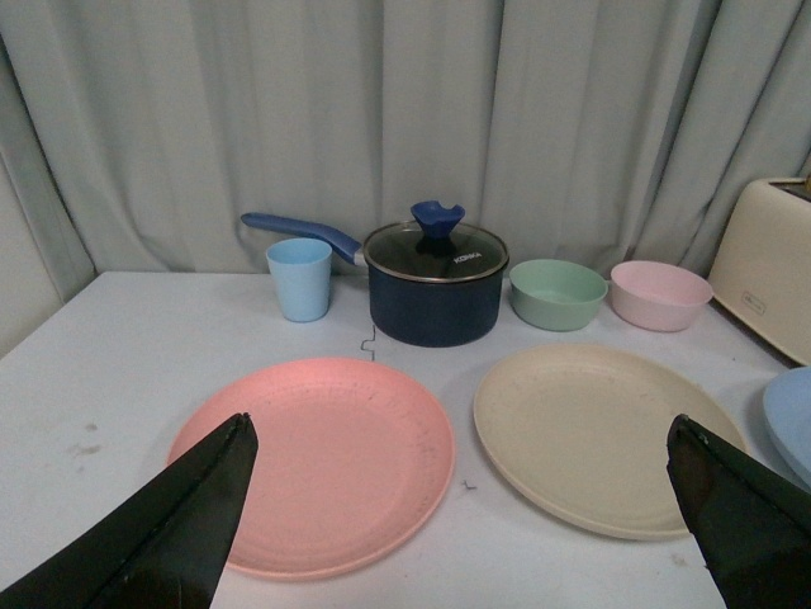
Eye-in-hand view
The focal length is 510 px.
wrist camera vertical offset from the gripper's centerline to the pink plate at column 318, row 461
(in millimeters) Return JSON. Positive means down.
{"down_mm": 248}

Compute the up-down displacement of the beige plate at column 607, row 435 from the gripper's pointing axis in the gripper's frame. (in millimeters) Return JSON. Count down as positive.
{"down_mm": 250}

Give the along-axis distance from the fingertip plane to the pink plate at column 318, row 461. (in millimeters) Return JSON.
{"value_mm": 224}

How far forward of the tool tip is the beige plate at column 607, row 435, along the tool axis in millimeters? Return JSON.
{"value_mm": 255}

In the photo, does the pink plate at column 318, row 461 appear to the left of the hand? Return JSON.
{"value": true}

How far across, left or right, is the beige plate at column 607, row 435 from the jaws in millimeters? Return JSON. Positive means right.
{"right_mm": 172}

